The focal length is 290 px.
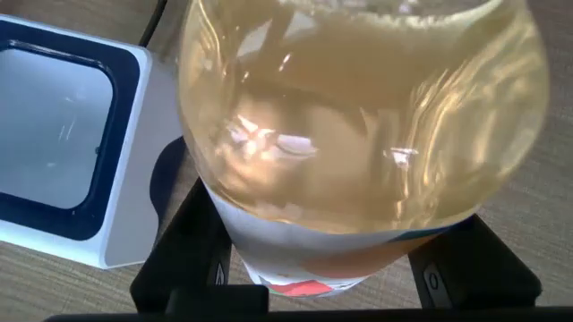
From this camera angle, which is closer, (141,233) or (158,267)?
(158,267)

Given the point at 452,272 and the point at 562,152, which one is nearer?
the point at 452,272

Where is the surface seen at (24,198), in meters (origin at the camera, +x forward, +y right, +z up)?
(0.132, -0.119, -0.017)

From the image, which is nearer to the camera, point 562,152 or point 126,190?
point 126,190

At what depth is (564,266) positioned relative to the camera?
0.186 metres

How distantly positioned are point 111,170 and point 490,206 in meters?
0.224

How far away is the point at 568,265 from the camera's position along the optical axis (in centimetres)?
18.6

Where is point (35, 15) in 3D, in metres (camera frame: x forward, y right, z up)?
(0.214, -0.184, 0.107)

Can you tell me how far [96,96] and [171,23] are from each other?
0.338ft

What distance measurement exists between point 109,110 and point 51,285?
5.13 inches

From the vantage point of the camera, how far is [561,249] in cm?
18.8

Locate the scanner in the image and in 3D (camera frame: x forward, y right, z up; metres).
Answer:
(62, 170), at (0.134, -0.103, -0.005)

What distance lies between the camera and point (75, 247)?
5.08 inches

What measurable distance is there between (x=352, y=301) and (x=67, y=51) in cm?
20.6

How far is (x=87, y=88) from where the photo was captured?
0.135 m

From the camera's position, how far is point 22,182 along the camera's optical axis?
0.440 ft

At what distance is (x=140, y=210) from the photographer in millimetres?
151

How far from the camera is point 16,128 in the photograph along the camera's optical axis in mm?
138

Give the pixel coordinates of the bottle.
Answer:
(359, 134)
